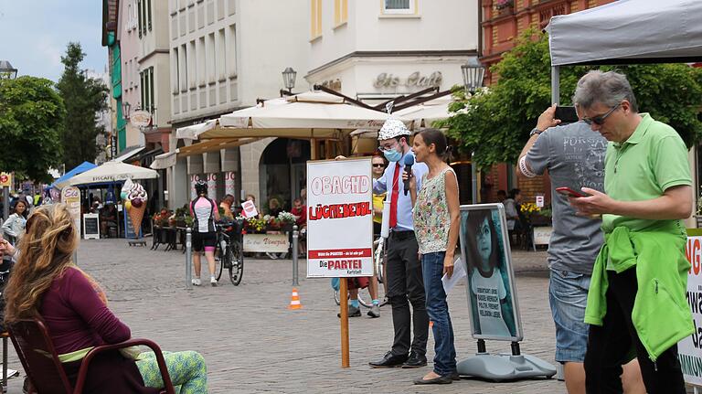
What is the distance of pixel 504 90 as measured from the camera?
20.1 meters

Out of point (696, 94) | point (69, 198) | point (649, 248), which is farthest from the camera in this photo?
point (69, 198)

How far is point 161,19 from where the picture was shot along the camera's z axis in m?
61.1

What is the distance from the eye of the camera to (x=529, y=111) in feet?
64.8

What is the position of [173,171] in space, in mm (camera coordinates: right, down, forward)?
(-7699, -1108, 57375)

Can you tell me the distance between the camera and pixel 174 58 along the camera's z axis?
58562 mm

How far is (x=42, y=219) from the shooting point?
6.32 m

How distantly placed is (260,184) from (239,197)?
273cm

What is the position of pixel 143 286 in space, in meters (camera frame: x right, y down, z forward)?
(-3.41, 1.47, 21.80)

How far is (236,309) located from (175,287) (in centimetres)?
483

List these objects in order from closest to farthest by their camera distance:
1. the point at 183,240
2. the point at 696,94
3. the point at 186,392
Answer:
1. the point at 186,392
2. the point at 696,94
3. the point at 183,240

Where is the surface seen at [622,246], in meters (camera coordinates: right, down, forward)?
(1.15, 0.21, 5.61)

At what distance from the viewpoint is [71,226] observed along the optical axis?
250 inches

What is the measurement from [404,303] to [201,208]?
1174 centimetres

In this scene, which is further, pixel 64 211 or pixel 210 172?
pixel 210 172

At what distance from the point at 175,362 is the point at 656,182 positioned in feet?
8.69

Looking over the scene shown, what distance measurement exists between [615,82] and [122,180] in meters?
43.3

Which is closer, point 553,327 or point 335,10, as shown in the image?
point 553,327

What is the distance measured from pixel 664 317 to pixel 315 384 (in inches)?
179

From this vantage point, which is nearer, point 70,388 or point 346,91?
point 70,388

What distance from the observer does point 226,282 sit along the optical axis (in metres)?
22.1

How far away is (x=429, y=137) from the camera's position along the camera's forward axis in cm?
935

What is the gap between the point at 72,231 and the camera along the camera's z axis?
637 cm
